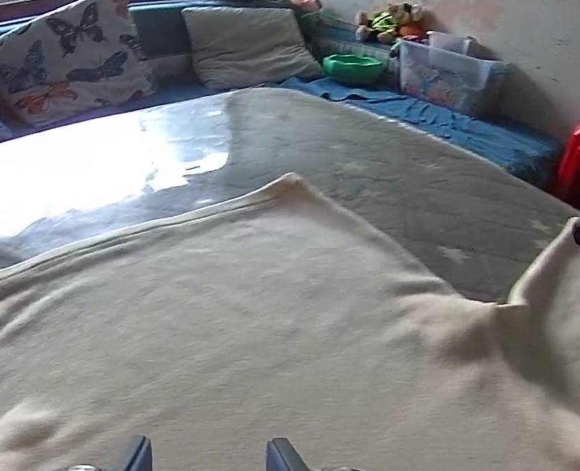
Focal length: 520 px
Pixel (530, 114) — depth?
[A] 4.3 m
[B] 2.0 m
B
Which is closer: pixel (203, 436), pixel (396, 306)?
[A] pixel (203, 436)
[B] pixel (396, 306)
A
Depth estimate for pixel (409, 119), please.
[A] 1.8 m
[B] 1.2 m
A
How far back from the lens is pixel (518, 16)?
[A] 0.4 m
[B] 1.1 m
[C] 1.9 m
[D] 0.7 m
C
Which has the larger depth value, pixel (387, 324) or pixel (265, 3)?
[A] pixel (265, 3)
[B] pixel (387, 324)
A
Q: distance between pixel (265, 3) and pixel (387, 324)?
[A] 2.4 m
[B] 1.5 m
A
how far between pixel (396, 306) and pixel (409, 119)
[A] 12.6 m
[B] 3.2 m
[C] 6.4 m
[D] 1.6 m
D
